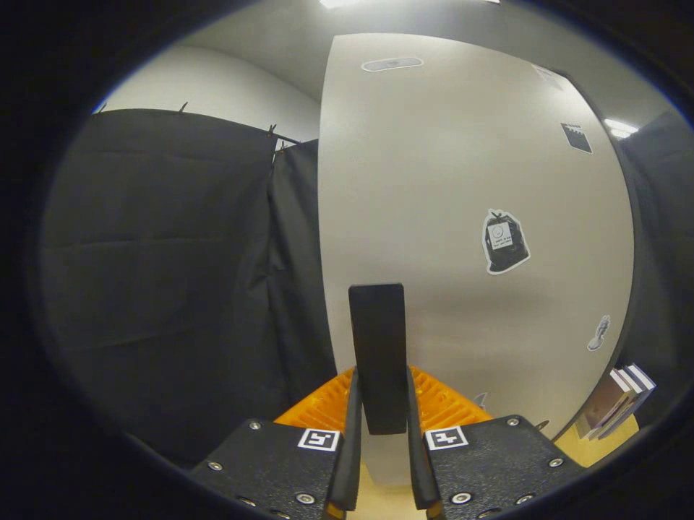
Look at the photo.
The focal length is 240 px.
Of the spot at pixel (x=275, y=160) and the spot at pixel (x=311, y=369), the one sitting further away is the spot at pixel (x=275, y=160).
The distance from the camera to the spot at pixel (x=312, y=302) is one hundred eight centimetres.
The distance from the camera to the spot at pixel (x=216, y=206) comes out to ninety-eight centimetres.
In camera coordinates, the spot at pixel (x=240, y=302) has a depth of one hundred two centimetres.
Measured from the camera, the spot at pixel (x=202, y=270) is ninety-one centimetres away.
